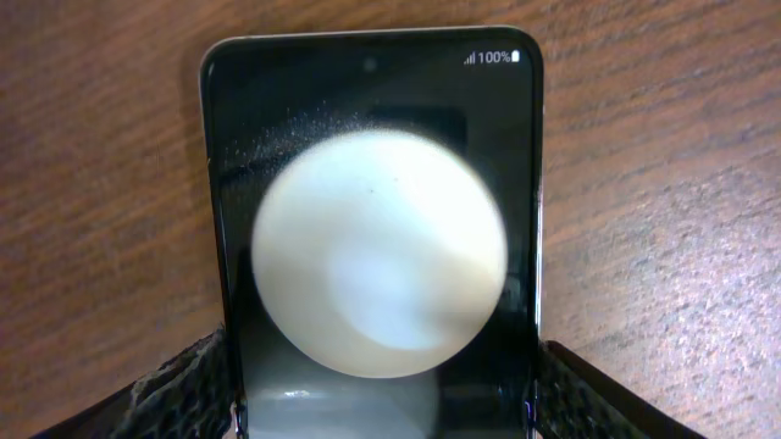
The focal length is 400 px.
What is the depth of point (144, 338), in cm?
10.0
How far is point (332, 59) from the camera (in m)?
0.081
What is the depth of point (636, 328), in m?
0.099
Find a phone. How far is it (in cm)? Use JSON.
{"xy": [443, 84], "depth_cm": 8.1}
